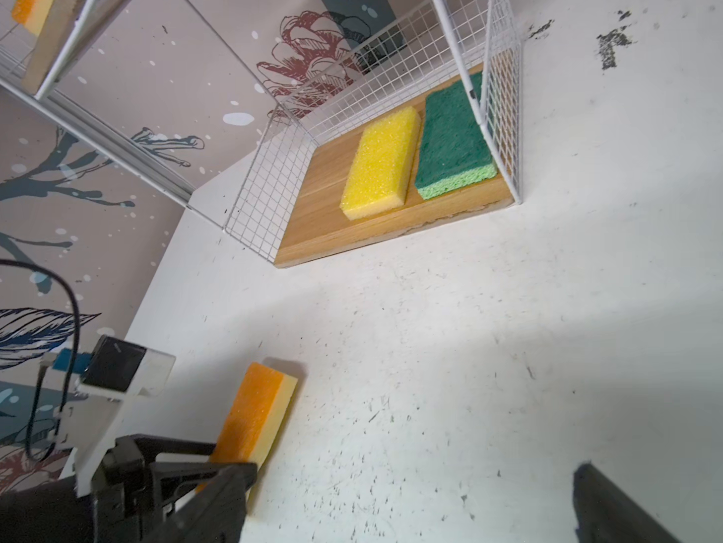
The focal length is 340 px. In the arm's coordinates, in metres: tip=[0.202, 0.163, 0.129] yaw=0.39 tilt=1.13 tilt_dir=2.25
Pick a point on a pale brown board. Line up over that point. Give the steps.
Pale brown board: pixel (322, 234)
Spot straight below the gripper: (522, 499)
Gap right in the picture ≈ -0.172 m
Gap up in the picture ≈ 0.247 m
Picture right, in the arm's axes = (cos(yaw), sin(yaw)) = (cos(0.39), sin(0.39)) = (0.925, 0.380)
Picture up, in the arm's axes = (-sin(yaw), cos(yaw)) = (-0.380, 0.925)
Move = gap right × picture right + gap up × picture up = -0.172 × (0.925, 0.380) + 0.247 × (-0.380, 0.925) = (-0.253, 0.163) m
New position = tip + move = (0.202, 0.163) + (-0.253, 0.163) = (-0.051, 0.326) m
Length of the move = √((-0.253)² + 0.163²) = 0.301 m
Lined up before moving (within 0.02 m)? 0.301 ≥ 0.02, so no
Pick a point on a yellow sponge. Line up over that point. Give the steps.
Yellow sponge: pixel (375, 192)
Spot straight below the gripper: (522, 499)
Gap right in the picture ≈ -0.084 m
Gap up in the picture ≈ 0.240 m
Picture right, in the arm's axes = (cos(yaw), sin(yaw)) = (cos(0.39), sin(0.39)) = (0.925, 0.380)
Picture up, in the arm's axes = (-sin(yaw), cos(yaw)) = (-0.380, 0.925)
Move = gap right × picture right + gap up × picture up = -0.084 × (0.925, 0.380) + 0.240 × (-0.380, 0.925) = (-0.169, 0.190) m
New position = tip + move = (0.202, 0.163) + (-0.169, 0.190) = (0.033, 0.353) m
Length of the move = √((-0.169)² + 0.190²) = 0.254 m
Lined up before moving (within 0.02 m)? 0.254 ≥ 0.02, so no
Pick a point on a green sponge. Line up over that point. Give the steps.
Green sponge: pixel (454, 151)
Spot straight below the gripper: (522, 499)
Gap right in the picture ≈ 0.000 m
Gap up in the picture ≈ 0.235 m
Picture right, in the arm's axes = (cos(yaw), sin(yaw)) = (cos(0.39), sin(0.39)) = (0.925, 0.380)
Picture up, in the arm's axes = (-sin(yaw), cos(yaw)) = (-0.380, 0.925)
Move = gap right × picture right + gap up × picture up = 0.000 × (0.925, 0.380) + 0.235 × (-0.380, 0.925) = (-0.089, 0.217) m
New position = tip + move = (0.202, 0.163) + (-0.089, 0.217) = (0.113, 0.380) m
Length of the move = √((-0.089)² + 0.217²) = 0.235 m
Lined up before moving (within 0.02 m)? 0.235 ≥ 0.02, so no
